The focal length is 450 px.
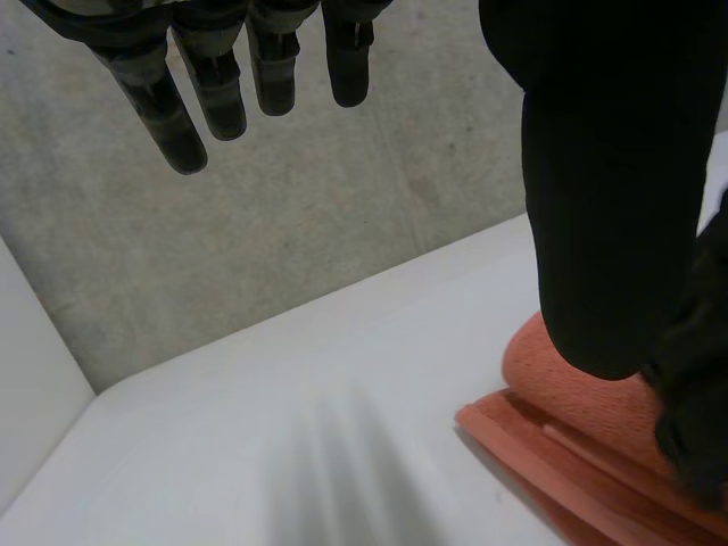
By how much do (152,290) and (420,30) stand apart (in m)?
0.571

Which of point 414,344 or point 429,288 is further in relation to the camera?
point 429,288

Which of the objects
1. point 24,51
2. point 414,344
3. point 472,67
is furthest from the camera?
point 472,67

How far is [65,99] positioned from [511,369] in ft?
2.180

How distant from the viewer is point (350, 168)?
702mm

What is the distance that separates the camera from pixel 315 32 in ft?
2.131

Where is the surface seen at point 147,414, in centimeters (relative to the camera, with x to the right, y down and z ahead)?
(-26.2, 16.6, 53.3)

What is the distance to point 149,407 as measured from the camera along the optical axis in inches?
21.68

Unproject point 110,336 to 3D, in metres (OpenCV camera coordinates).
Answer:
(-0.390, 0.091, 0.680)

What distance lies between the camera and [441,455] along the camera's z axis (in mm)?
299

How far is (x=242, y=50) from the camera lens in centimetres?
63.1

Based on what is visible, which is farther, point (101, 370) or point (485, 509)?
point (101, 370)

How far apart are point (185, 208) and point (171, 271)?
0.098 m

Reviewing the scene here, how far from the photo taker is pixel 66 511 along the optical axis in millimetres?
395

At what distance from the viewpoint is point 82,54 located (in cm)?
59.4

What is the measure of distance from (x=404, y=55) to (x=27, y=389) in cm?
68.6

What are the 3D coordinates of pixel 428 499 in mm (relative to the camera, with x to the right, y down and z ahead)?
(38, 135, 268)

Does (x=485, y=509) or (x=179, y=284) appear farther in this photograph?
(x=179, y=284)

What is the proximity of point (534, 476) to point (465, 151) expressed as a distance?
0.590 metres

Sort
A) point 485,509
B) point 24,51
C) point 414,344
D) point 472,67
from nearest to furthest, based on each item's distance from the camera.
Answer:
point 485,509
point 414,344
point 24,51
point 472,67

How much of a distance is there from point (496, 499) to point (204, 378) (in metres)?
0.434

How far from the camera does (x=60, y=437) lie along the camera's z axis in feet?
1.825

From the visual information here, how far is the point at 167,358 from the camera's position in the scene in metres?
0.704
